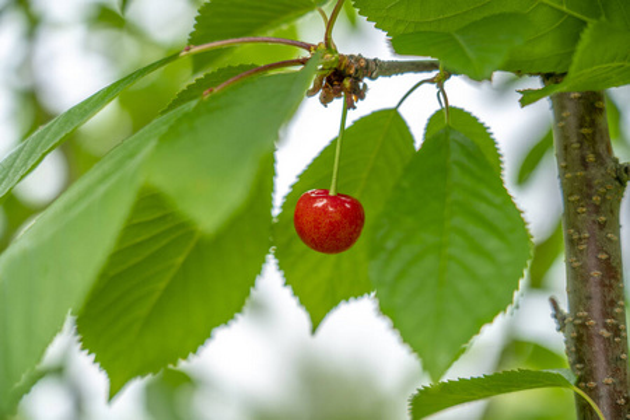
Depth estimate for the red cherry, please. In inches, please. Digits only.
13.2

Estimate depth: the dried bud cluster. In inches, please. Digits only.
13.7

Could you figure out which of the spot at column 32, row 287 and the spot at column 347, row 212 is farther away?
spot at column 347, row 212

please estimate depth for the green leaf located at column 448, row 247
In inches, please. Digits only.
12.3

Camera distance of the spot at column 165, row 181? In inches, please. Digits only.
10.1

More than 6.8in between the camera and the spot at column 550, row 52?
yes

